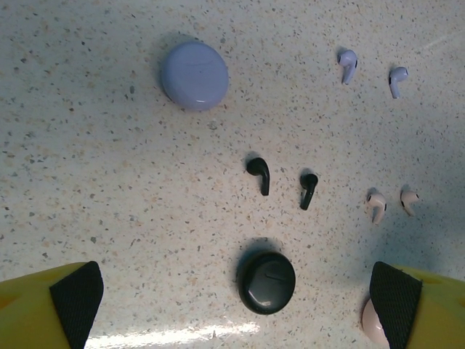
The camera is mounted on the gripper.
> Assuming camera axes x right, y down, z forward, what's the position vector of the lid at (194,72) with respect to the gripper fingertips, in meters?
(-0.028, -0.105, 0.104)
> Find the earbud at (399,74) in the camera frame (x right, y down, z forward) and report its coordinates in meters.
(0.181, -0.107, 0.302)
